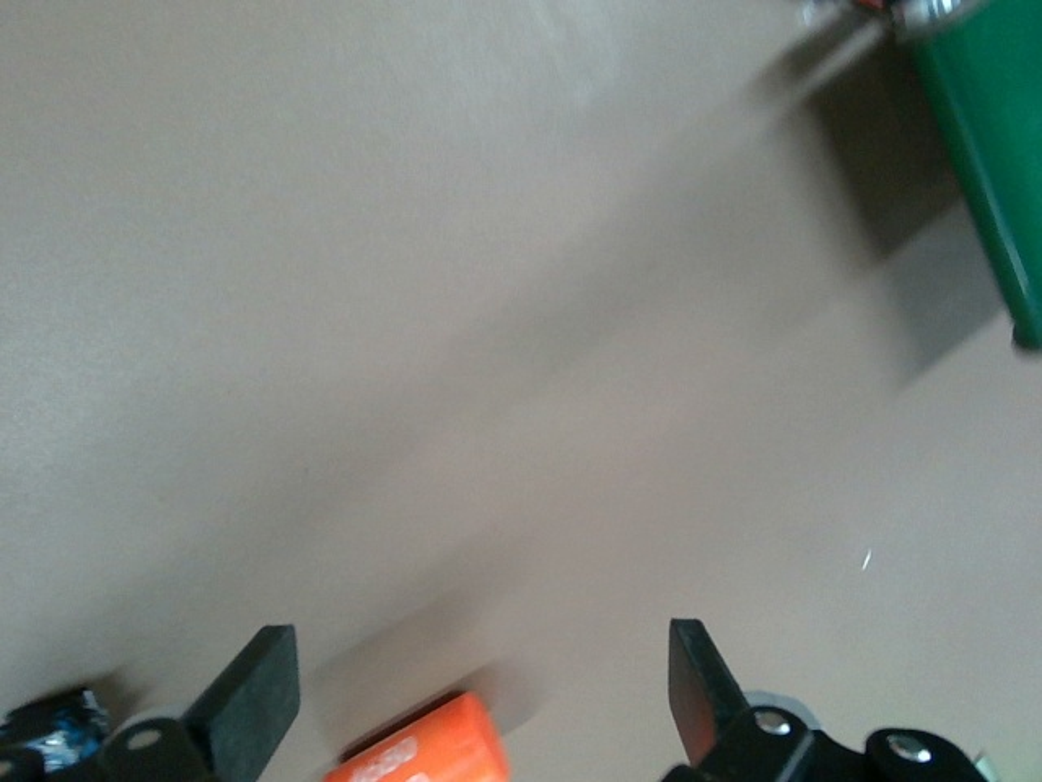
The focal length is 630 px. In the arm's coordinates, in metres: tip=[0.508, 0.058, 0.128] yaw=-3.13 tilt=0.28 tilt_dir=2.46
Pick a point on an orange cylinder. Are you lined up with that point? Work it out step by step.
Orange cylinder: at (450, 745)
Spot straight below the gripper: (439, 456)
Offset right in the image: about -0.005 m
Offset up in the image: about -0.134 m
Image right, in the arm's axes = (cos(yaw), sin(yaw)) = (cos(-3.13), sin(-3.13)) = (-1.000, -0.012)
Image up, in the arm's axes = (-sin(yaw), cos(yaw)) = (0.012, -1.000)
Move = offset right * image right + offset up * image up = -0.005 * (-1.000, -0.012) + (-0.134) * (0.012, -1.000) = (0.003, 0.134) m
Goal = tip + move = (0.508, 0.058) + (0.003, 0.134) = (0.511, 0.192) m
Distance to move = sqrt(0.003^2 + 0.134^2) = 0.134 m
Lined up (within 0.02 m)? 0.134 >= 0.02, so no
